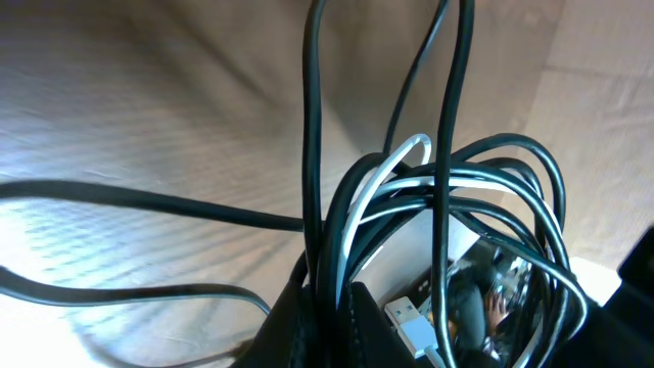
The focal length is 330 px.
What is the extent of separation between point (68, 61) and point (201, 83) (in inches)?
2.00

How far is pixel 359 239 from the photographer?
0.103m

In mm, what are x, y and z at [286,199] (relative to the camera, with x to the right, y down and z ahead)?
(-30, 11, 228)

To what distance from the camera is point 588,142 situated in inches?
27.62

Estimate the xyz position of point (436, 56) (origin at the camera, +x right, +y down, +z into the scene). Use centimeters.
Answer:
(10.4, -12.4, 32.2)

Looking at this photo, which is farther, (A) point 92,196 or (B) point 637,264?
(B) point 637,264

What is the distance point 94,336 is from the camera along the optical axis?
0.158 metres

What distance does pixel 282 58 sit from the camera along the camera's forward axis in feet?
0.610

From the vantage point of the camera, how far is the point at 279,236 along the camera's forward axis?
9.26 inches

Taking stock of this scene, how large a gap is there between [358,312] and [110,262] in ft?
0.438

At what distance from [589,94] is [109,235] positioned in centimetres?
85.3

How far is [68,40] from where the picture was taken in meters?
0.115

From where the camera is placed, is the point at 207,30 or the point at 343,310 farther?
the point at 207,30

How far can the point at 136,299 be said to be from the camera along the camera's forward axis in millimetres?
167

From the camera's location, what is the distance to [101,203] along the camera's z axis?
0.140 m

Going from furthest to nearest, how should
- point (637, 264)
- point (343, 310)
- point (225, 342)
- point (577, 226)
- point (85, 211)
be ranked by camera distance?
1. point (577, 226)
2. point (225, 342)
3. point (637, 264)
4. point (85, 211)
5. point (343, 310)

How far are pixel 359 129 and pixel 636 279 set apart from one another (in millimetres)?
194

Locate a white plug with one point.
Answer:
(414, 327)
